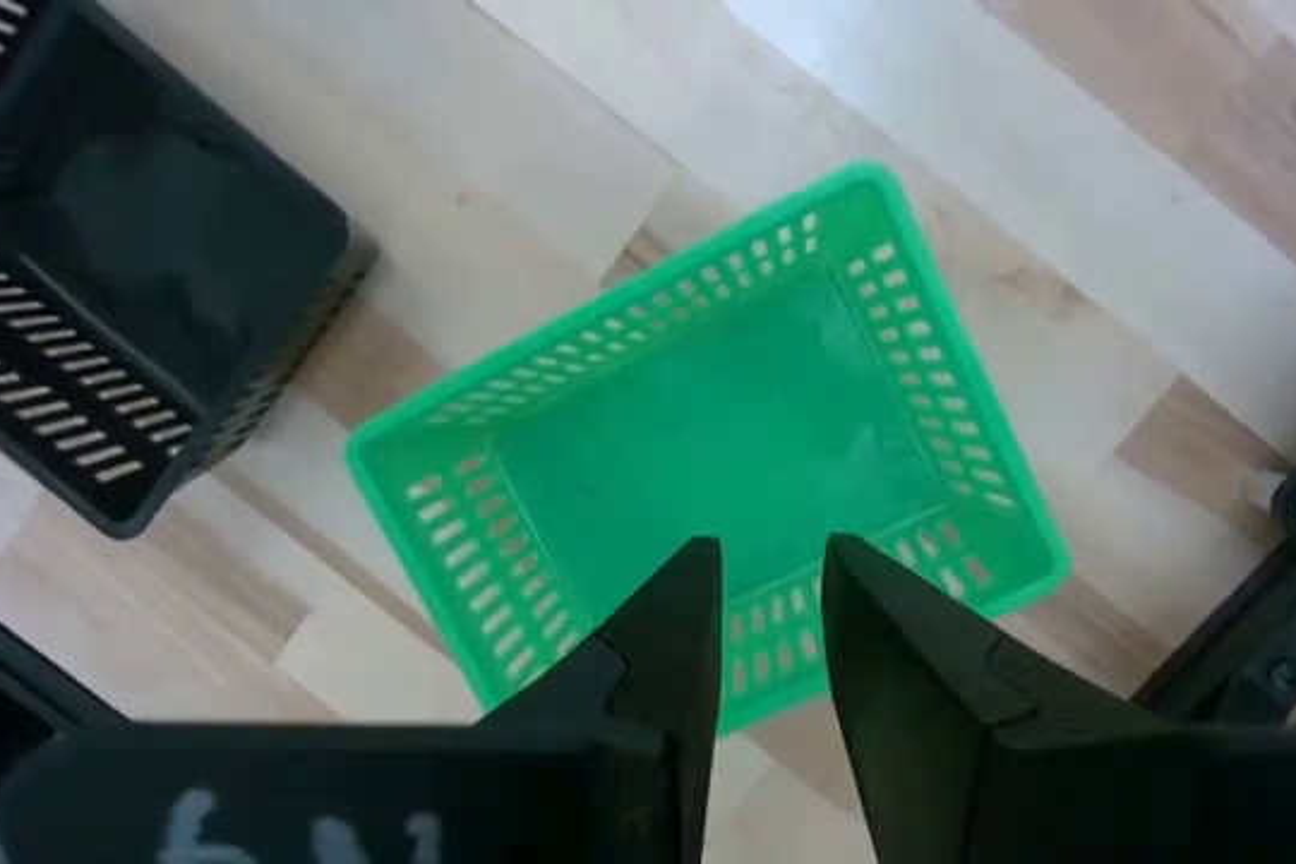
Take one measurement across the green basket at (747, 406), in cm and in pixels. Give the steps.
True size: about 15.0 cm
Edge pixels: (441, 633), (978, 365)
Size in pixels = sqrt((978 - 441)^2 + (633 - 365)^2) = 600 px
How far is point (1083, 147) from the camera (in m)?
0.230
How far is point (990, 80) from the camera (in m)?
0.229
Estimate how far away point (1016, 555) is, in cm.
20.3
